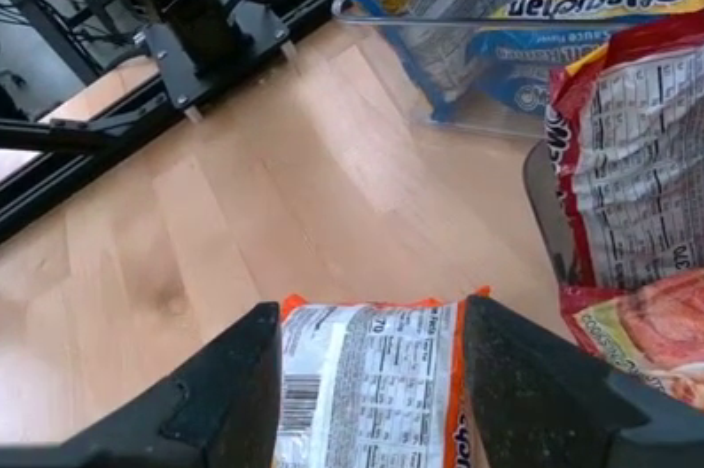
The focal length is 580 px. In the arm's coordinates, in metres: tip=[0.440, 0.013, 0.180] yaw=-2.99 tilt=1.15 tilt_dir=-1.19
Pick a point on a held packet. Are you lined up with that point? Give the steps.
Held packet: at (366, 431)
Going straight down, the gripper lands: below the picture
Offset right in the picture ≈ -0.062 m
Offset up in the picture ≈ 0.049 m
Picture right, in the arm's axes = (cos(yaw), sin(yaw)) = (cos(-2.99), sin(-2.99)) = (-0.989, -0.151)
Picture up, in the arm's axes = (-sin(yaw), cos(yaw)) = (0.151, -0.989)
Move = offset right × picture right + offset up × picture up = -0.062 × (-0.989, -0.151) + 0.049 × (0.151, -0.989) = (0.069, -0.039) m
New position = tip + move = (0.440, 0.013) + (0.069, -0.039) = (0.509, -0.026) m
Length of the move = √(0.069² + (-0.039)²) = 0.079 m
Lined up (within 0.02 m)? 0.079 ≥ 0.02, so no
